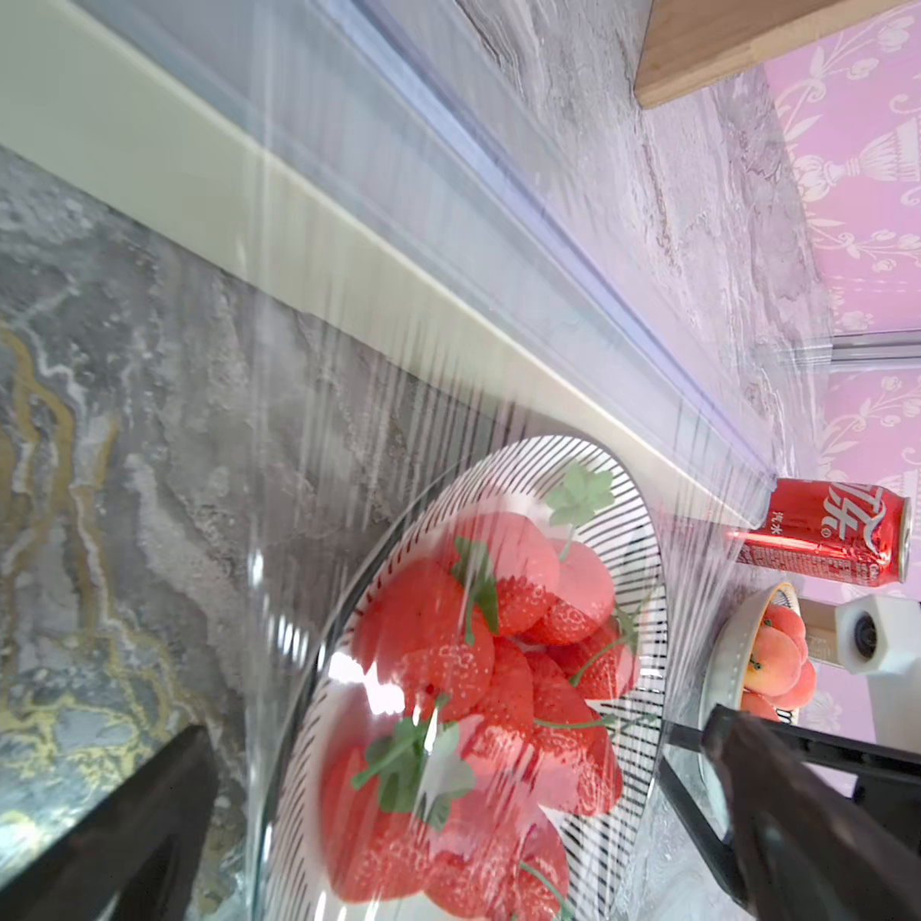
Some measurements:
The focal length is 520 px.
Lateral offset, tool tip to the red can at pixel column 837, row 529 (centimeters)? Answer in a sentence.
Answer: I need to move sideways to line up with the red can at pixel column 837, row 529, and the move is 24.7 centimeters right.
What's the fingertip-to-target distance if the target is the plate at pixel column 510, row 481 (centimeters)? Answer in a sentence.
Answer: Right now, the plate at pixel column 510, row 481 is 9.4 centimeters from the gripper tips.
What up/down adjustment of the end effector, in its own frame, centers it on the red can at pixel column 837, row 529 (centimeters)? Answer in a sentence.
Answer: For the arm to point straight at the red can at pixel column 837, row 529, its up/down shift in the end effector's frame is 11.3 centimeters down.
